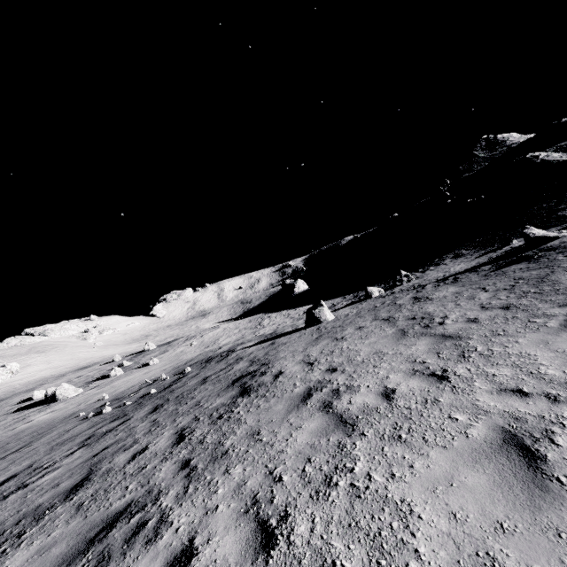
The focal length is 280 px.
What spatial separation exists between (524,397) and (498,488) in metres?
1.89

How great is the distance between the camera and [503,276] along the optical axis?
36.7 ft

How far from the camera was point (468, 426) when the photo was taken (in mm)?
3941

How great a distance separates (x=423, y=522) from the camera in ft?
9.25

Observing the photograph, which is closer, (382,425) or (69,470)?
(382,425)

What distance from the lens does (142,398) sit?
13156 mm

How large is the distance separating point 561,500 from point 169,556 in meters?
4.20

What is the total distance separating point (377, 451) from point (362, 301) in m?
17.1

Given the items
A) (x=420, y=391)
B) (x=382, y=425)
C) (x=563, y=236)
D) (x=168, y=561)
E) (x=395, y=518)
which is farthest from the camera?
(x=563, y=236)

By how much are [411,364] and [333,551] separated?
451cm

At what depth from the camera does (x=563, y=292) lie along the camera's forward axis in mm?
7488

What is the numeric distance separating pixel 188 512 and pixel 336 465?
2219mm

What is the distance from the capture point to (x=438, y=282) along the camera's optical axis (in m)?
15.4

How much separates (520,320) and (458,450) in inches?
193

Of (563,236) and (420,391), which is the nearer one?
(420,391)

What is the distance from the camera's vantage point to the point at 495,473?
310cm

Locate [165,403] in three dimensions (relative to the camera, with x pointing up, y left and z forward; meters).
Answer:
(-4.44, 4.38, 10.49)

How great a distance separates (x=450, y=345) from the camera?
6797 millimetres

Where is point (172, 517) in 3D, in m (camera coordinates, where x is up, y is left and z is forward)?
(-3.35, 1.59, 4.05)

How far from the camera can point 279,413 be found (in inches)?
244

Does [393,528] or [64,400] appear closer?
[393,528]

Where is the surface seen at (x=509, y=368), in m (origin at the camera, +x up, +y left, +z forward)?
(-1.51, -4.05, 5.07)

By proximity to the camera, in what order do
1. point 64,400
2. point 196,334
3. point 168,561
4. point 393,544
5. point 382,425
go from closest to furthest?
point 393,544 → point 168,561 → point 382,425 → point 64,400 → point 196,334
